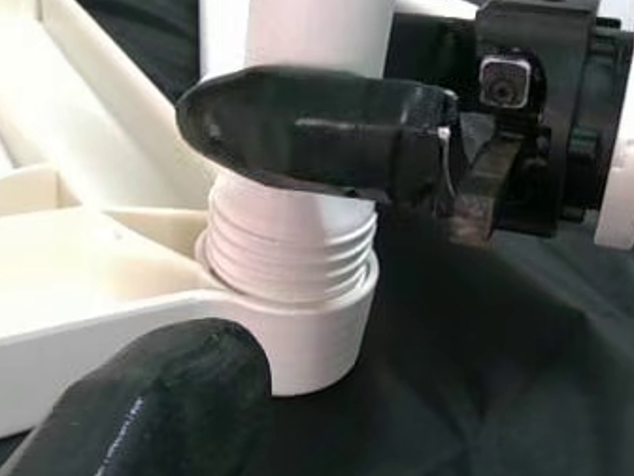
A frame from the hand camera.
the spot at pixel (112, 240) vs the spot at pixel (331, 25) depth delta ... 0.038 m
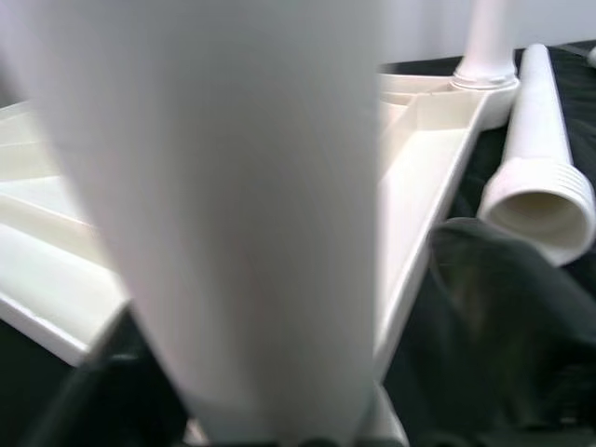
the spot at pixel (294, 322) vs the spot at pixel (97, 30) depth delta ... 0.020 m
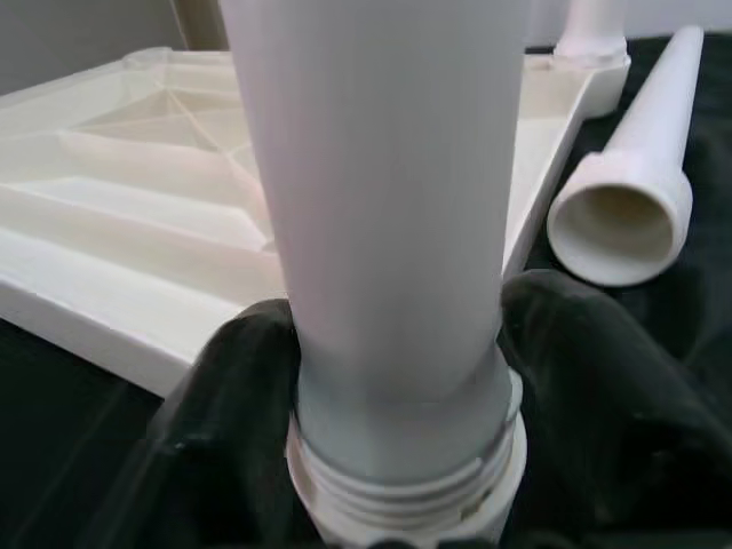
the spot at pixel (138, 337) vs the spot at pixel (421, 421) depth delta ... 0.066 m
